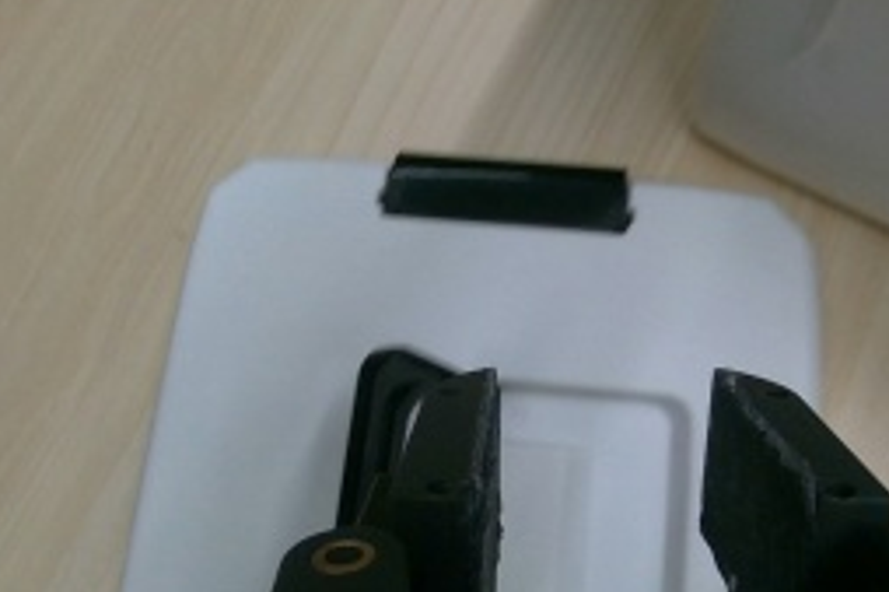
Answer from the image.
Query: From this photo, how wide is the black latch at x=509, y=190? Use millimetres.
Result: 17
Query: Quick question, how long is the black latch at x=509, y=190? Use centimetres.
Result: 7
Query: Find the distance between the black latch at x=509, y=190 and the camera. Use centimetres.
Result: 21
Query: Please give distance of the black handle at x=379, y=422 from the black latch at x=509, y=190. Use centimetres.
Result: 8
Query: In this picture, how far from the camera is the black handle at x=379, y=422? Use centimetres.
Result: 19
